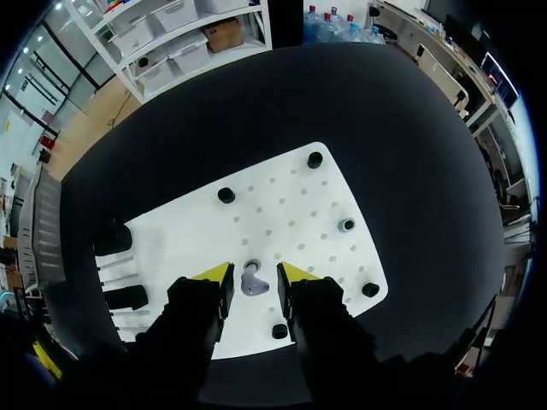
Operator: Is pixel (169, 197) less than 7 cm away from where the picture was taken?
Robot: No
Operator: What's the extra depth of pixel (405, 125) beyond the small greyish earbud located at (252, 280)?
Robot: 5.7 cm
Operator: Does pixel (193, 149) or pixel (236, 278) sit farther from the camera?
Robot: Pixel (193, 149)
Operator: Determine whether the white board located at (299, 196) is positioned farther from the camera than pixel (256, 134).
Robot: No
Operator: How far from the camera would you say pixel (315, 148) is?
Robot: 15.4 cm
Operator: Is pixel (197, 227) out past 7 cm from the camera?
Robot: Yes
